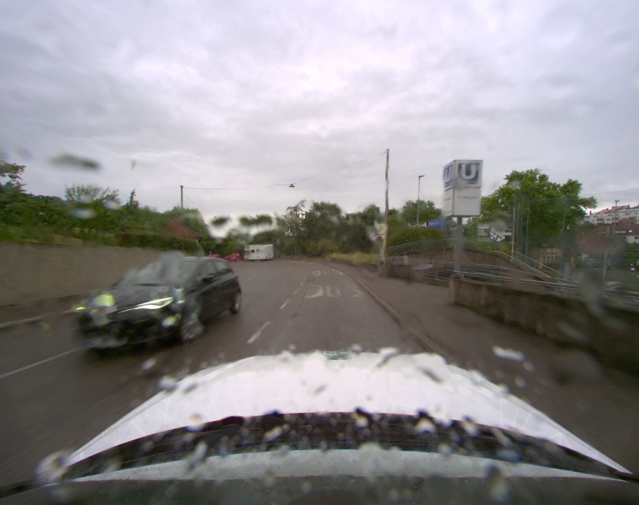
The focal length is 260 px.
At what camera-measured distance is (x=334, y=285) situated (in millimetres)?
13374

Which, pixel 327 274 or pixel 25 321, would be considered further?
pixel 327 274

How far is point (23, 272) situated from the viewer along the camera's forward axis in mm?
7959

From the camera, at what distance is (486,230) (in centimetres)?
2604

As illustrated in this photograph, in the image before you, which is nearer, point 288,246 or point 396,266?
point 396,266

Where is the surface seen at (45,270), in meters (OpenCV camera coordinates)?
(-8.70, 0.57, 8.57)

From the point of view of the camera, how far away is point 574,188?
46571 millimetres

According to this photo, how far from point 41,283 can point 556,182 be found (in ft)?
207

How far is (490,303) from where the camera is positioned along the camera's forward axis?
559 centimetres

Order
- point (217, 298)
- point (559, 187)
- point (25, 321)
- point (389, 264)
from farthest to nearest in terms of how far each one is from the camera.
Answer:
point (559, 187)
point (389, 264)
point (25, 321)
point (217, 298)

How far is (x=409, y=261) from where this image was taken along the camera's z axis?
16.0 m

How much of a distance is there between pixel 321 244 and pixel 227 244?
1077 inches

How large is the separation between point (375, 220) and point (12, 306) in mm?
45025

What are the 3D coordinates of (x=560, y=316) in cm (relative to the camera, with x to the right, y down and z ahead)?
(366, 95, 390)

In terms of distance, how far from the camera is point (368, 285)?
1181 centimetres

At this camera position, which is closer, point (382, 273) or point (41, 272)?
point (41, 272)

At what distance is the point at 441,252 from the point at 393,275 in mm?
6142

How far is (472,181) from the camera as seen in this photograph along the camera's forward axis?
274 inches

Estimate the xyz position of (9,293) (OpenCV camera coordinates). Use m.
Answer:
(-8.71, 1.13, 7.59)

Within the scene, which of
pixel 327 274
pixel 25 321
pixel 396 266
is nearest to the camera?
pixel 25 321

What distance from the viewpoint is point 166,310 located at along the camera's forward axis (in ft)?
15.4

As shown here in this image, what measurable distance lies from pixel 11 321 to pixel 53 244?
364 cm

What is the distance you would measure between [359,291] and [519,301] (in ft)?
21.5
